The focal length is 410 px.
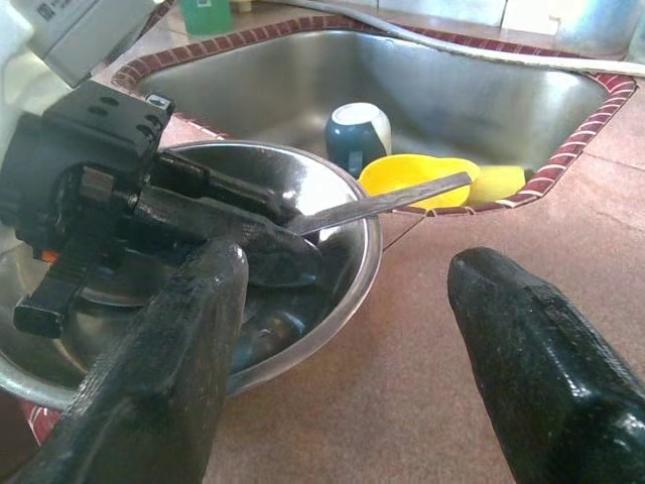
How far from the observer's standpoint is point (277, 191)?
8.01 inches

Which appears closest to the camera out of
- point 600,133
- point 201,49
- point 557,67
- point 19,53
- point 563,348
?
point 563,348

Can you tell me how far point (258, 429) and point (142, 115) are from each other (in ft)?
0.365

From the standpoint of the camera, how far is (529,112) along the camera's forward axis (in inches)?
16.76

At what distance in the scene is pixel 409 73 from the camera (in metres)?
0.508

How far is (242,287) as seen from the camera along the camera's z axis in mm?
95

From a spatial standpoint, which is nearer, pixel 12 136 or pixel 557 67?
pixel 12 136

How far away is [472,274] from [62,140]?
114 mm

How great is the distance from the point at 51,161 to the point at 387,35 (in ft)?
1.613

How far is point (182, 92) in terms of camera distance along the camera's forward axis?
46.1 cm

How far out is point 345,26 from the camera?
0.549 metres

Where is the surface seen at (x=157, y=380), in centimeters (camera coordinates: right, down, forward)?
(-2.3, 1.9, 5.6)

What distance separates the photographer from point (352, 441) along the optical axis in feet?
0.408

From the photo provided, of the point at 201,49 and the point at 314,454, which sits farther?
the point at 201,49

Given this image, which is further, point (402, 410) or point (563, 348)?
point (402, 410)

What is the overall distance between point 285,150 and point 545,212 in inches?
5.38

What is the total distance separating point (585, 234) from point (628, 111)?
0.563ft

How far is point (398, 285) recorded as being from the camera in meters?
0.173

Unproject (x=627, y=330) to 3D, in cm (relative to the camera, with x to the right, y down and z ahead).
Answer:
(11.4, 3.3, 15.1)

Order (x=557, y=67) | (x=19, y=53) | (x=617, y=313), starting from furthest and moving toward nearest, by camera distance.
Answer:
(x=557, y=67), (x=617, y=313), (x=19, y=53)

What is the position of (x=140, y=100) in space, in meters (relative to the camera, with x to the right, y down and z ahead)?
(-0.066, -0.050, 0.143)

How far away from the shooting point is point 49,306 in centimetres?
10.7

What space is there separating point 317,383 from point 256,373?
3.3 cm
